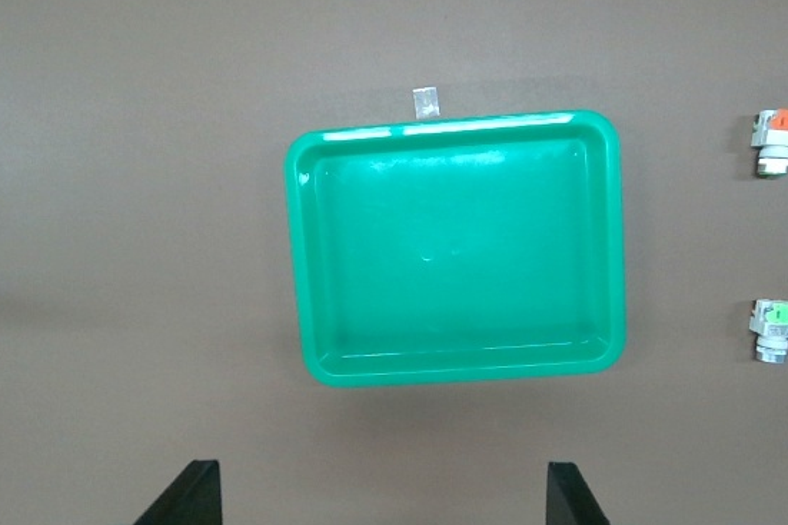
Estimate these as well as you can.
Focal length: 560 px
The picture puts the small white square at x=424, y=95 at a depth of 56.5 cm.
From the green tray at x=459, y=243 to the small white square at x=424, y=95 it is 15.7 cm.
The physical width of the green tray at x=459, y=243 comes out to 32.7 cm.
